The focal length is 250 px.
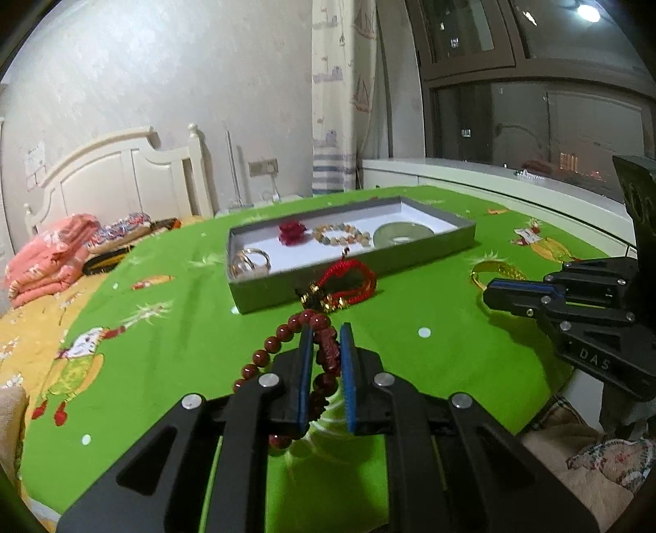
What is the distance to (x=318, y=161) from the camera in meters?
1.229

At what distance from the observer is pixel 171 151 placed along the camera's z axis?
3.702 feet

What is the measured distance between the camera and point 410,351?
0.160 m

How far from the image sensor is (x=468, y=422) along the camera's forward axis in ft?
0.171

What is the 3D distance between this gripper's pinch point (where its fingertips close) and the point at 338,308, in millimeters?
82

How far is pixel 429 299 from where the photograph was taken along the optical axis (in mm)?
209

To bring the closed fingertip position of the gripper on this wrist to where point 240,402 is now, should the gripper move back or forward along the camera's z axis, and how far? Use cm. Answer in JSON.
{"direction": "back", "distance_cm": 6.8}

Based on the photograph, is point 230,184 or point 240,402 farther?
point 230,184

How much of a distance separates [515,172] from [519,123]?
473mm

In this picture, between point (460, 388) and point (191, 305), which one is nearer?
point (460, 388)

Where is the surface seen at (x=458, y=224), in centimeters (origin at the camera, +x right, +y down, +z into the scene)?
(17.9, -6.1, 30.8)

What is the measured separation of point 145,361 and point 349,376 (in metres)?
0.184

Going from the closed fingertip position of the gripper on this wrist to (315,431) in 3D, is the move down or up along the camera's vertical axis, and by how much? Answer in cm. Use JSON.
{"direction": "down", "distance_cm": 5.2}

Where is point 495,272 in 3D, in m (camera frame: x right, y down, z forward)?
(0.175, 0.002, 0.221)

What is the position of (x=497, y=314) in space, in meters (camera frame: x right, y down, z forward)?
(0.144, 0.038, 0.177)

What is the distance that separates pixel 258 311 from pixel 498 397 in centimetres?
20.0

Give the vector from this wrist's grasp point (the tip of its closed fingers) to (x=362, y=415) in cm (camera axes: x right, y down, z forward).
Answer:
(1.0, 0.7, -6.7)

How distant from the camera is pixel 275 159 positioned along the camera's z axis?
4.642 feet

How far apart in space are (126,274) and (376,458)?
42.4 cm

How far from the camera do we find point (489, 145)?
892mm

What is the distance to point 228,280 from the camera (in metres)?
0.201

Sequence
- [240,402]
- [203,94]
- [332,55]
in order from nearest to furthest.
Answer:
[240,402], [332,55], [203,94]

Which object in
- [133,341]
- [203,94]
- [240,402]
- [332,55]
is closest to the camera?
[240,402]

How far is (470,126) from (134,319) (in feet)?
4.442

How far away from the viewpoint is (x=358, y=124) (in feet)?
3.154

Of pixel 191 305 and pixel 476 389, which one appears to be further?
pixel 191 305

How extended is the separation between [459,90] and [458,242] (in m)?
1.099
